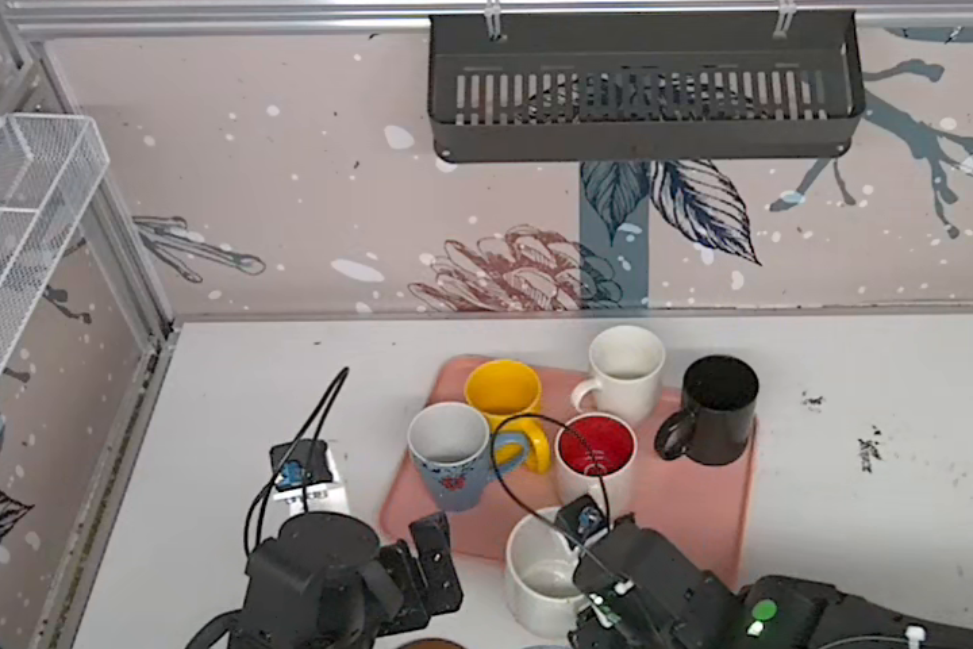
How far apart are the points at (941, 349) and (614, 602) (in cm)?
74.5
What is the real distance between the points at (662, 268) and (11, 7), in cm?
74.3
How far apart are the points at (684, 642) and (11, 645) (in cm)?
73.3
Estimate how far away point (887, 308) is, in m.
1.282
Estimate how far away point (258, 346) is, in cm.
122.0
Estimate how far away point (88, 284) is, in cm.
116.6
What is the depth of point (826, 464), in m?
1.093
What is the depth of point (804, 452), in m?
1.099
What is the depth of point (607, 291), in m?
1.258
